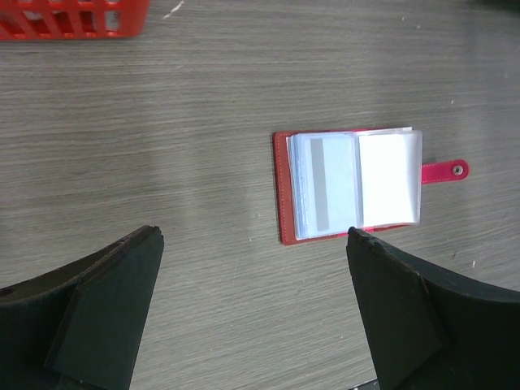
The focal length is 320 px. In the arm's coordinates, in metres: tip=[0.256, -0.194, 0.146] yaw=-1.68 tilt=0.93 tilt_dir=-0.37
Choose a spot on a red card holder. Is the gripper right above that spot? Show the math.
Red card holder: pixel (456, 170)
Going straight down, the gripper lands at: (205, 219)
Gap right in the picture ≈ 0.257 m
Gap up in the picture ≈ 0.047 m
Picture right, in the arm's axes = (cos(yaw), sin(yaw)) = (cos(-1.68), sin(-1.68)) = (-0.109, -0.994)
Picture up, in the arm's axes = (-sin(yaw), cos(yaw)) = (0.994, -0.109)
Move = gap right × picture right + gap up × picture up = 0.257 × (-0.109, -0.994) + 0.047 × (0.994, -0.109) = (0.019, -0.261) m
New position = tip + move = (0.256, -0.194) + (0.019, -0.261) = (0.275, -0.455) m
Length of the move = √(0.019² + (-0.261)²) = 0.262 m
Lined up (within 0.02 m)? 0.262 ≥ 0.02, so no
